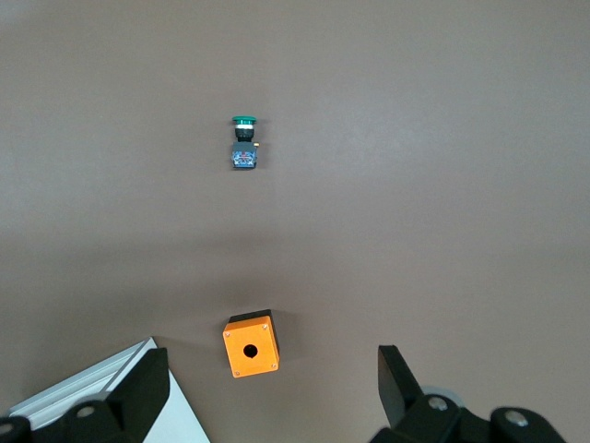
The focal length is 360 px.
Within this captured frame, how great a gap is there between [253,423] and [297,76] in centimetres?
59.9

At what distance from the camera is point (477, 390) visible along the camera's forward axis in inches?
24.64

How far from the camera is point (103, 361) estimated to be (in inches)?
24.06

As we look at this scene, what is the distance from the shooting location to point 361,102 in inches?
22.29

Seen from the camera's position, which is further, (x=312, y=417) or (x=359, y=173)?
(x=312, y=417)

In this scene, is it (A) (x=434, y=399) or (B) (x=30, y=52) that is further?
(B) (x=30, y=52)

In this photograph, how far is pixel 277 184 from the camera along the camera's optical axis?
58.2 centimetres

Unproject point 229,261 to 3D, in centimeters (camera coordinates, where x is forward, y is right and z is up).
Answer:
(59.8, -11.4, -6.5)

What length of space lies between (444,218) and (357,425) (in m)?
0.398

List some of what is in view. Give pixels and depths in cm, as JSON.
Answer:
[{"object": "green-capped push-button", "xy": [243, 138], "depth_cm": 55.4}, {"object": "orange box", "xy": [250, 345], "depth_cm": 56.3}]

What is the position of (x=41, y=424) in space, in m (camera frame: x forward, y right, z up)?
(0.470, -0.339, -0.267)

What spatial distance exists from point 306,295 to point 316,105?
1.025 feet

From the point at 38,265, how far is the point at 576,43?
94.5 cm

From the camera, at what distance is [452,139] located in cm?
57.3

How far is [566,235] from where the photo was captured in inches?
23.27

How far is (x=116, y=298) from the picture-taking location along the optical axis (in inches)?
23.87

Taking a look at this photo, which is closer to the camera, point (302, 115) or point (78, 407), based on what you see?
point (78, 407)

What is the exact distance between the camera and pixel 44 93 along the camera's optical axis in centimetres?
56.6
